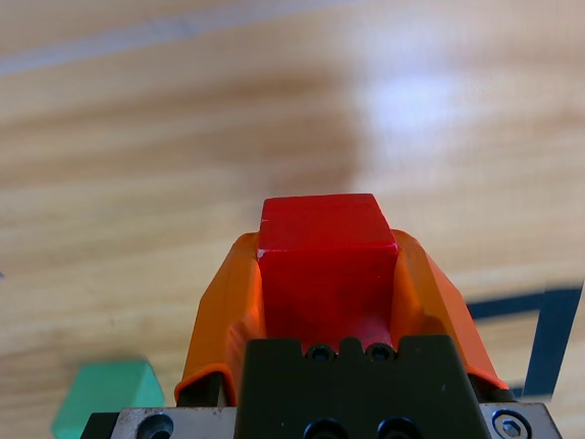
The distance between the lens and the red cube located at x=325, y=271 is 11.7 centimetres.
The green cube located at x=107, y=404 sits 21.2 centimetres from the camera.
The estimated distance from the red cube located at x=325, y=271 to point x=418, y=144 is 8.0 centimetres.
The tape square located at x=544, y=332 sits 22.5 centimetres from the camera.
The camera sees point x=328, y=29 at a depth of 14.3 centimetres.
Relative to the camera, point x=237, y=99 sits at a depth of 15.7 centimetres.
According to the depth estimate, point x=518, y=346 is 23.1 centimetres from the camera.
